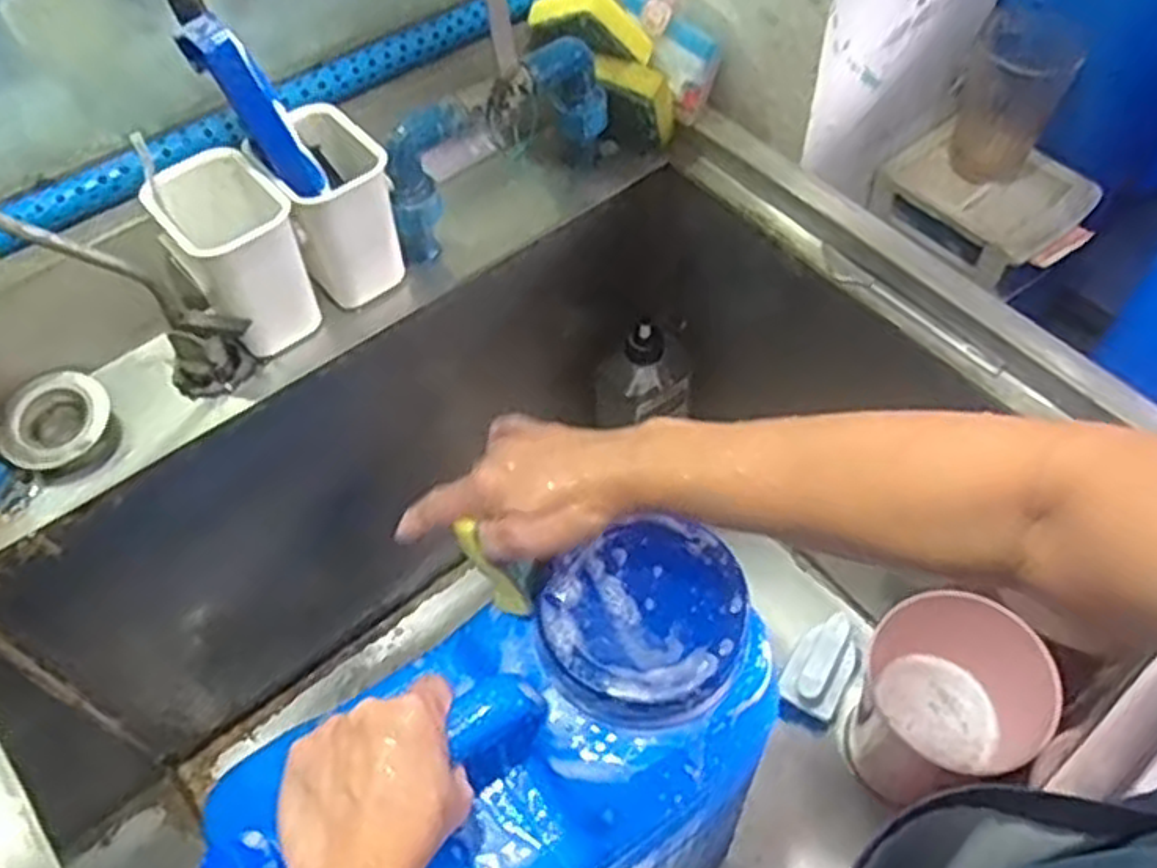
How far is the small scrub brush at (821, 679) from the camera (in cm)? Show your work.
Opposite edges: (848, 614), (795, 723)
Real size across the view ≈ 11.8 cm
Size in the image = sqrt((848 - 795)^2 + (723 - 614)^2) = 121 px
Focal length ≈ 950 px
Distance from the camera = focal length * real size / size in the image = 950 * 11.8 / 121 = 92.6 cm
